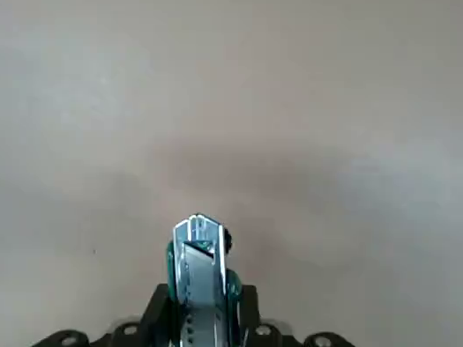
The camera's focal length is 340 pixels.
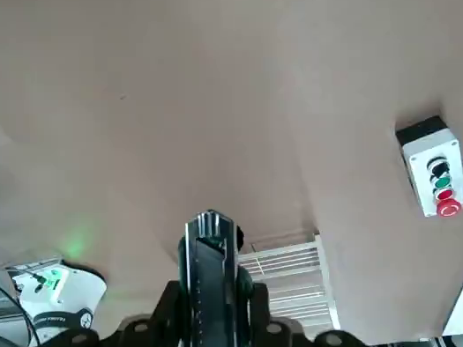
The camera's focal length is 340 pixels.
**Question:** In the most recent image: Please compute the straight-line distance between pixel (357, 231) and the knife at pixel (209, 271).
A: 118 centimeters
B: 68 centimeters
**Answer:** B

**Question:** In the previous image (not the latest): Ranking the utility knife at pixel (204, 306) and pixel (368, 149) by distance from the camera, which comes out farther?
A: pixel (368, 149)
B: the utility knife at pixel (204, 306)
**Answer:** A

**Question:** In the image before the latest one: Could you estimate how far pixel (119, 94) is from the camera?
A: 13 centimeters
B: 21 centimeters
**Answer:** B

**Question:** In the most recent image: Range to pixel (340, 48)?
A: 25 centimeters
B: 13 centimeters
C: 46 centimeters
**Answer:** C

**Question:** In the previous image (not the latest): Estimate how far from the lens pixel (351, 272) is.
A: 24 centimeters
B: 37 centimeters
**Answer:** A

